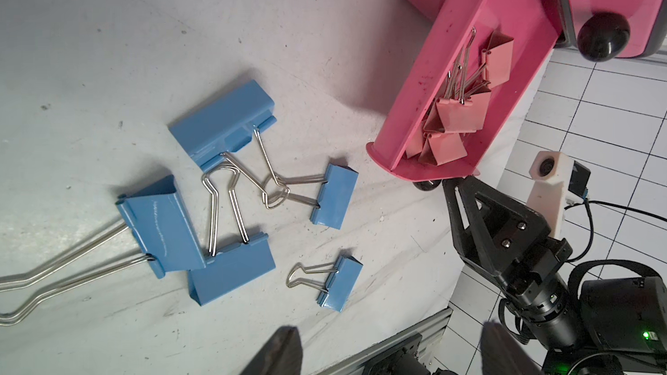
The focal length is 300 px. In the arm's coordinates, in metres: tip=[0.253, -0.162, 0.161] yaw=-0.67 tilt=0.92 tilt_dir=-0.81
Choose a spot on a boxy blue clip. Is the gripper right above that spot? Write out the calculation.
Boxy blue clip: pixel (218, 127)
Spot straight below the gripper: (173, 170)
Error right in the image ≈ 0.024 m
Error up in the image ≈ 0.019 m
Image right, in the arm's axes = (cos(yaw), sin(yaw)) = (cos(-0.67), sin(-0.67)) = (0.784, -0.621)
Image up, in the arm's axes = (-sin(yaw), cos(yaw)) = (0.621, 0.784)
Move = error right × image right + error up × image up = 0.024 × (0.784, -0.621) + 0.019 × (0.621, 0.784) = (0.031, 0.000) m
Target = tip + move = (0.253, -0.162) + (0.031, 0.000) = (0.284, -0.162) m
Distance to move = √(0.031² + 0.000²) = 0.031 m
Lined up (within 0.02 m)? 0.031 ≥ 0.02, so no
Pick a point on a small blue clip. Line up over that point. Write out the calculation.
Small blue clip: pixel (152, 210)
Spot straight below the gripper: (173, 170)
Error right in the image ≈ -0.018 m
Error up in the image ≈ -0.009 m
Image right, in the arm's axes = (cos(yaw), sin(yaw)) = (cos(-0.67), sin(-0.67)) = (0.784, -0.621)
Image up, in the arm's axes = (-sin(yaw), cos(yaw)) = (0.621, 0.784)
Move = error right × image right + error up × image up = -0.018 × (0.784, -0.621) + (-0.009) × (0.621, 0.784) = (-0.020, 0.004) m
Target = tip + move = (0.253, -0.162) + (-0.020, 0.004) = (0.233, -0.158) m
Distance to move = √((-0.020)² + 0.004²) = 0.02040 m
Already lined up (within 0.02 m)? 0.02040 ≥ 0.02, so no
